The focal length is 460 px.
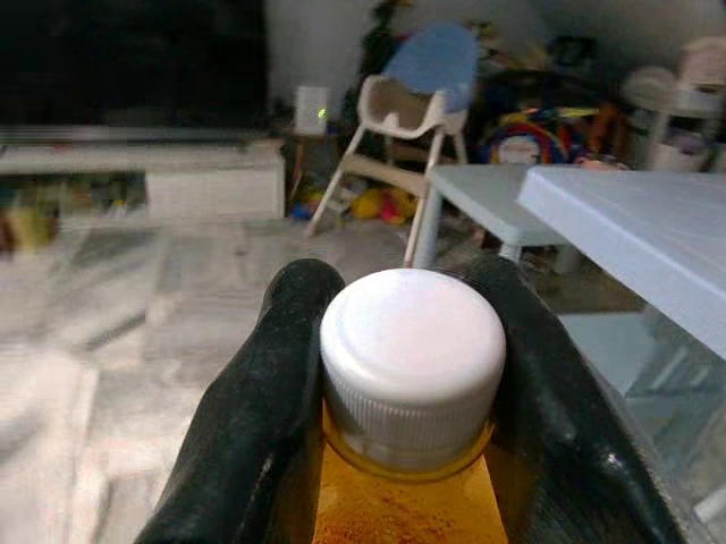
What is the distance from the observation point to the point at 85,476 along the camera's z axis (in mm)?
960

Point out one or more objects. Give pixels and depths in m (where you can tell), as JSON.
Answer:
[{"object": "orange bottle", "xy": [408, 477], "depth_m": 0.069}, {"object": "high chair", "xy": [403, 126]}, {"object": "white screw cap", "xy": [414, 365], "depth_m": 0.062}, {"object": "toys", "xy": [386, 204]}]

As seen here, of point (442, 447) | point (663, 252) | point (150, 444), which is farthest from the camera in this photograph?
point (150, 444)

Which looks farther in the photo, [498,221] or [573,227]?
[498,221]

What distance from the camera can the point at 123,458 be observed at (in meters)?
1.00

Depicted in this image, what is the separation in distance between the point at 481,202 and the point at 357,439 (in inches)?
47.67

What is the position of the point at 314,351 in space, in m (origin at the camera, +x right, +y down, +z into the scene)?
(-0.007, 0.012, 0.066)

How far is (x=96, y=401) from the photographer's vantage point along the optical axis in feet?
3.69

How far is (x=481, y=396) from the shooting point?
6.3cm

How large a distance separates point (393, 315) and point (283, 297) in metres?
0.02

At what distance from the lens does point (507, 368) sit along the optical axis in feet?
0.22

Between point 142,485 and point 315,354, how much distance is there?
109.4 centimetres

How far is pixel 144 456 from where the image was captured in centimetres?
101.1

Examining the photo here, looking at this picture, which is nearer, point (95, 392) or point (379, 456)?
point (379, 456)

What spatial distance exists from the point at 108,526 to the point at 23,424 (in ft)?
1.21

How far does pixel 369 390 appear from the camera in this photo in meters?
0.06

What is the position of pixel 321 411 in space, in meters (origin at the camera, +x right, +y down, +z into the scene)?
(-0.006, 0.021, 0.066)

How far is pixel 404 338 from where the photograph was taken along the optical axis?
65 millimetres
